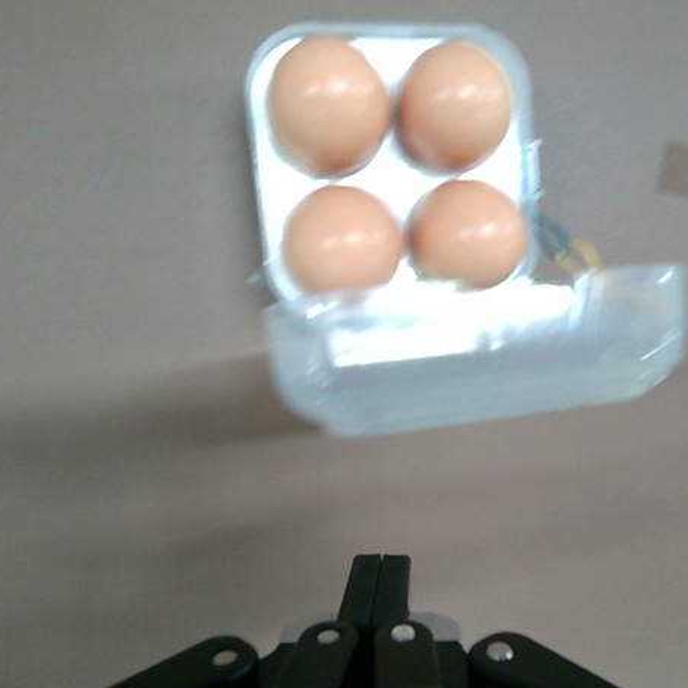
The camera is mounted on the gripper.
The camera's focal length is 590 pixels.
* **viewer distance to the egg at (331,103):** 0.186 meters.
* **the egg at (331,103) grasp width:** 0.040 meters.
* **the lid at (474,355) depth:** 0.197 meters.
